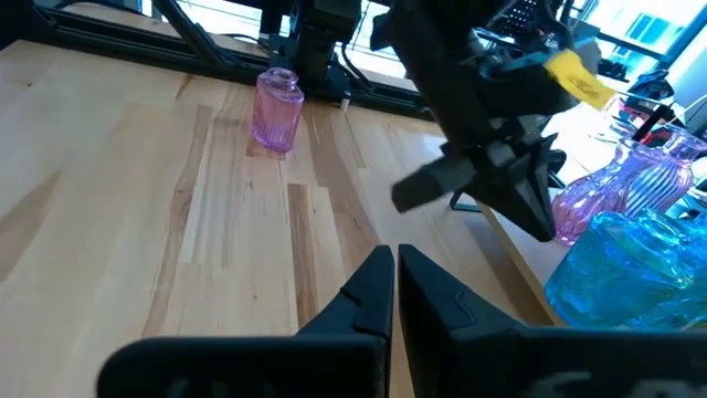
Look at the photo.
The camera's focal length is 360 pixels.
End to end, the pink vase seen at (278, 93) spans about 9.2 centimetres.
Between the pink vase seen at (278, 93) and the blue vase seen at (622, 272), the one more in the foreground is the blue vase.
Width-wise, the pink vase seen at (278, 93) comes in at 5.3 centimetres.
The straight-line distance between the pink vase seen at (278, 93) and the blue vase seen at (622, 272) is 35.2 centimetres.
